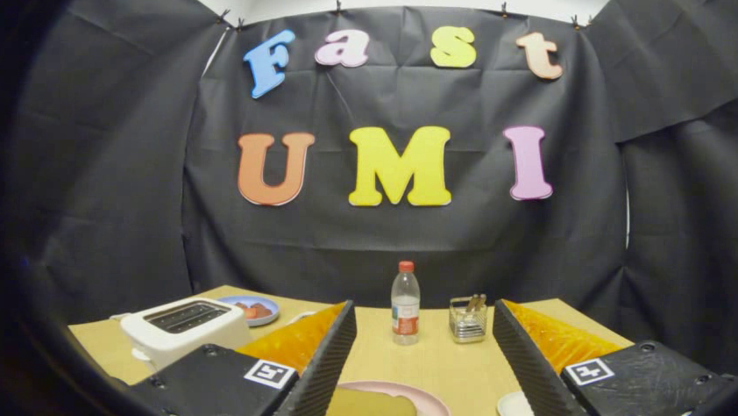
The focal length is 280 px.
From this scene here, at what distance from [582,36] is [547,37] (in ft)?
0.71

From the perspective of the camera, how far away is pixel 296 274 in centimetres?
98.9

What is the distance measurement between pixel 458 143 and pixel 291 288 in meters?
0.86

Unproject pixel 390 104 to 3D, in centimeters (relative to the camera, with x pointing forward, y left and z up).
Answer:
(98.4, -6.7, 43.9)

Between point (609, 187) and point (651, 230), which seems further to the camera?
point (609, 187)

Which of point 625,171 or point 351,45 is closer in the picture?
point 625,171

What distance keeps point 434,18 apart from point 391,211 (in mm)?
975

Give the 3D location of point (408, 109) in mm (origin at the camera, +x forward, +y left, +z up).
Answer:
(973, -136, 414)

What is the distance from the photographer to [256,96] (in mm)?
1069

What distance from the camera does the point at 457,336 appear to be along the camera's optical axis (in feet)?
1.84

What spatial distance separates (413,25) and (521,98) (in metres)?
0.60

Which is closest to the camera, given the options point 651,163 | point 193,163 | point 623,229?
point 651,163

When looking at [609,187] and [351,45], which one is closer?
[609,187]

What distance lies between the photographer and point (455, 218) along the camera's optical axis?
0.93 metres

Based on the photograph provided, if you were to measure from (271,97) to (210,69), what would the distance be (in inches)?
17.51

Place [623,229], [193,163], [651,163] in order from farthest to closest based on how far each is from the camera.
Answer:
[193,163] > [623,229] > [651,163]

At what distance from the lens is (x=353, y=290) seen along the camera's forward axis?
96.3cm

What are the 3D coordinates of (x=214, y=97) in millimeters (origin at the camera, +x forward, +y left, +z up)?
(1047, 743, 525)

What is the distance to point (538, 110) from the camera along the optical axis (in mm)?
872

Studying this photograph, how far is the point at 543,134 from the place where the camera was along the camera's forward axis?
868mm

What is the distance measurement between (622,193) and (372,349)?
42.33 inches

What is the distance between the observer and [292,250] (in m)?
1.00

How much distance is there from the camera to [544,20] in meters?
0.85
